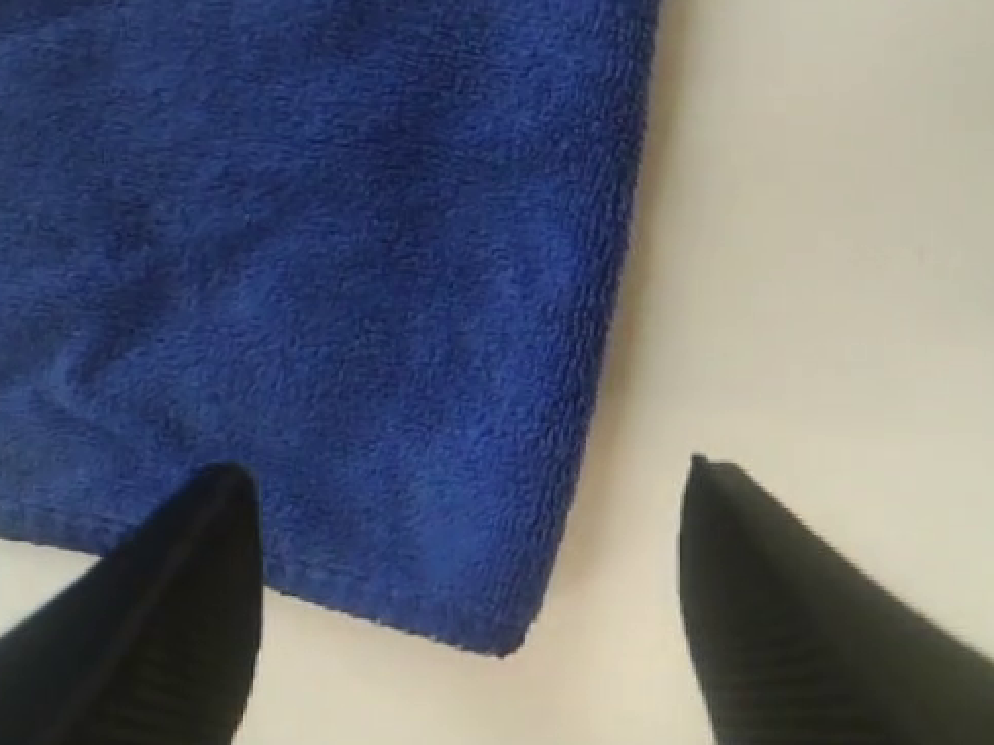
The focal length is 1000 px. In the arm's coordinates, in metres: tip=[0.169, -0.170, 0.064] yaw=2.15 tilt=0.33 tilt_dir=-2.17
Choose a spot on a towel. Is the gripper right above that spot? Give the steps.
Towel: at (225, 133)
Going straight down, the gripper lands at: (501, 450)
Gap right in the picture ~ -0.047 m
Gap up in the picture ~ 0.051 m
Picture right, in the arm's axes = (cos(yaw), sin(yaw)) = (cos(2.15), sin(2.15)) = (-0.547, 0.837)
Picture up, in the arm's axes = (-sin(yaw), cos(yaw)) = (-0.837, -0.547)
Move = gap right * picture right + gap up * picture up = -0.047 * (-0.547, 0.837) + 0.051 * (-0.837, -0.547) = (-0.017, -0.067) m
Goal = tip + move = (0.169, -0.170) + (-0.017, -0.067) = (0.152, -0.237) m
Length of the move = sqrt((-0.017)**2 + (-0.067)**2) = 0.069 m
Lined up (within 0.02 m)? 0.069 >= 0.02, so no
